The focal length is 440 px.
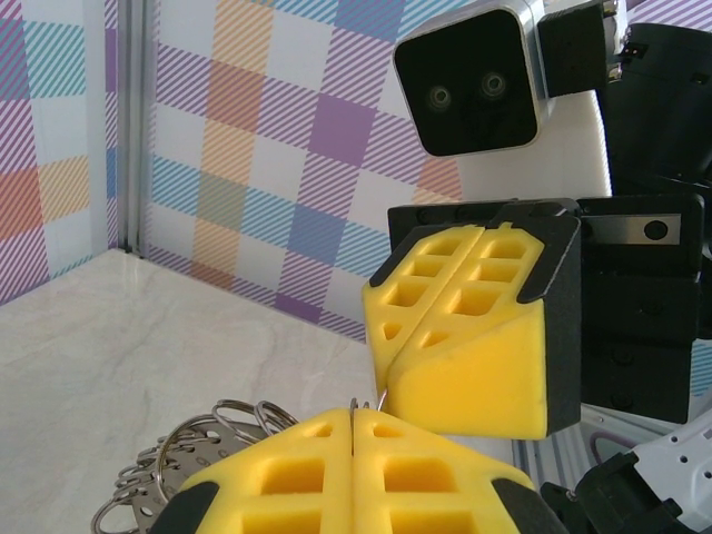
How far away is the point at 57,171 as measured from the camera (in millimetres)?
617

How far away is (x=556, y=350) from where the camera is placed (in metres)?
0.105

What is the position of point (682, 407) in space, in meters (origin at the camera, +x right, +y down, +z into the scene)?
(0.099, 0.041, 0.128)

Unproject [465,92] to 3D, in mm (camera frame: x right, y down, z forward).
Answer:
(37, -56, 138)

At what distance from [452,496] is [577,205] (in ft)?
0.345

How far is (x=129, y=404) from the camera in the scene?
49.7 cm

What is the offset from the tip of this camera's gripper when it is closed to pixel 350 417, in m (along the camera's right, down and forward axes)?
(-0.001, -0.006, -0.008)

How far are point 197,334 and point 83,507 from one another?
26.5 centimetres

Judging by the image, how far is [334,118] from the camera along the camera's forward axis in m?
0.645

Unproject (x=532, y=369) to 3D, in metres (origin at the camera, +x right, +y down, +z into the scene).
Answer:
(0.041, 0.023, 0.097)

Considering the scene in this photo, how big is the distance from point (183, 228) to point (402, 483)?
2.598 feet

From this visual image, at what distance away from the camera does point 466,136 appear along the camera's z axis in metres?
0.147

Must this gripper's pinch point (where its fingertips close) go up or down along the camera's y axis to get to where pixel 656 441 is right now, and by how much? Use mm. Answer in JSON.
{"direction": "down", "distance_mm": 121}

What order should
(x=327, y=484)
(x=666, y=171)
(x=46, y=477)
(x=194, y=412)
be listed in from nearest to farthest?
(x=327, y=484) → (x=666, y=171) → (x=46, y=477) → (x=194, y=412)

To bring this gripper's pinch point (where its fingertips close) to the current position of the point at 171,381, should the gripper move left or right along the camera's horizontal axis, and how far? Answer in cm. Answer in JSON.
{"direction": "left", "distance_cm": 22.2}

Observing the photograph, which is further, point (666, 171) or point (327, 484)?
point (666, 171)

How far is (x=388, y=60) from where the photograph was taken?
594 mm

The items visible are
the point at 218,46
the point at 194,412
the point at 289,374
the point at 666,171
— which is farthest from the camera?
the point at 218,46

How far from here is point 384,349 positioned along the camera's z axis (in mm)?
100

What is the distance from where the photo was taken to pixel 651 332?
131 millimetres

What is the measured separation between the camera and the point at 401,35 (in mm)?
577

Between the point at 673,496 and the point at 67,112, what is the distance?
0.814m

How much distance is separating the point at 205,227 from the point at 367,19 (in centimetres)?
43.3

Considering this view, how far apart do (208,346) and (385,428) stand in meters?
0.573

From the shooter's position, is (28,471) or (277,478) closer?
(277,478)

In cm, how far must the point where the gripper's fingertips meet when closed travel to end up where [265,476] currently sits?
2.6

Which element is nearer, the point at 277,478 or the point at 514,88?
the point at 277,478
